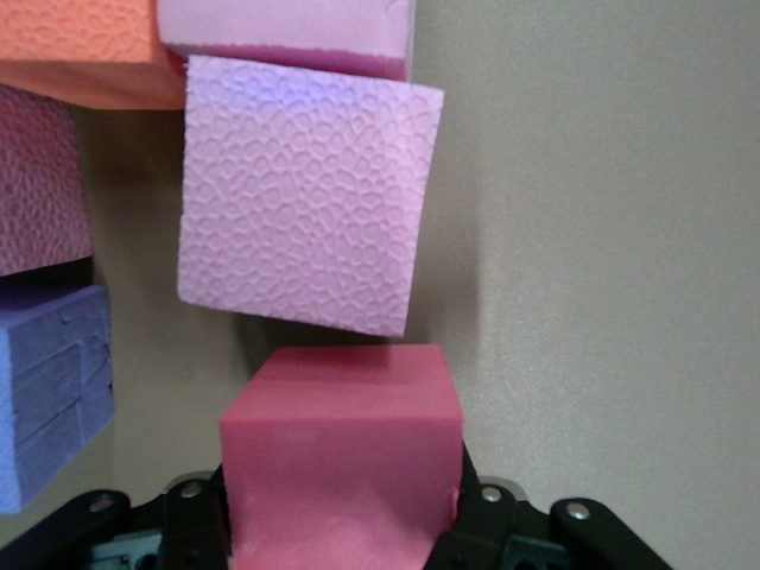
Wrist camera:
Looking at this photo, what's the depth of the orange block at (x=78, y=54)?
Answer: Estimated at 10.9 centimetres.
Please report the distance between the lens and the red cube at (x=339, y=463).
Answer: 11.1 centimetres.
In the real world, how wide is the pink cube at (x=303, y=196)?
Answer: My estimate is 5.8 centimetres.
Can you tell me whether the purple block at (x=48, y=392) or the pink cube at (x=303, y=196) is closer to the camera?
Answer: The nearer one is the pink cube.
